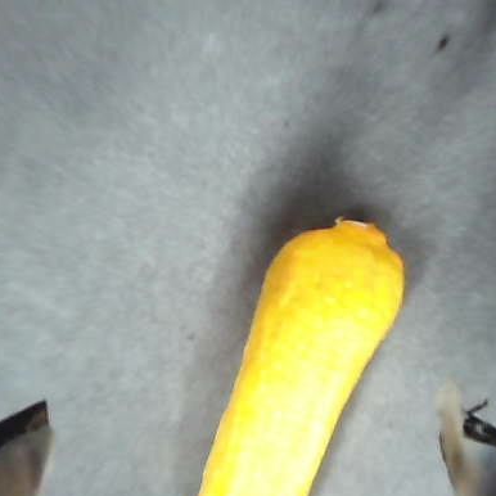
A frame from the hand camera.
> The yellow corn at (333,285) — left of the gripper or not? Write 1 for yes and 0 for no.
0
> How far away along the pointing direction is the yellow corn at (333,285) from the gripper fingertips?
1.6 in
